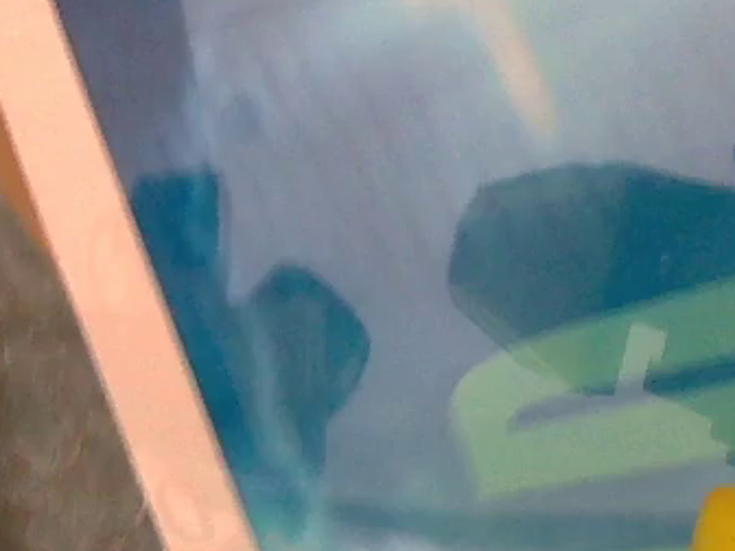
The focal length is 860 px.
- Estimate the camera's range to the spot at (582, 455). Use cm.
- The depth is 14cm.
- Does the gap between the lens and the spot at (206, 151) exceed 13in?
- no
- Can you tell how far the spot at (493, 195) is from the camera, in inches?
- It's roughly 5in from the lens.
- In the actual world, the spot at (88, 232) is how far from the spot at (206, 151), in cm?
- Estimated: 4cm.
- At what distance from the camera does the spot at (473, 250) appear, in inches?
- Roughly 6in from the viewpoint.
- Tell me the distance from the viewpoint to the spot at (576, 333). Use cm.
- Its depth is about 14cm.
